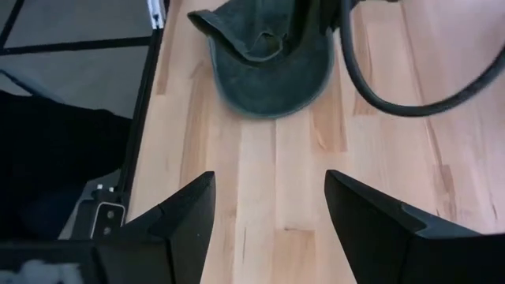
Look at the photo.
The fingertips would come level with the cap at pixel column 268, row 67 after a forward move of 27 centimeters.
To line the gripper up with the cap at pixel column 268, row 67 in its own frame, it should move 1 centimeter to the right and 3 centimeters up.
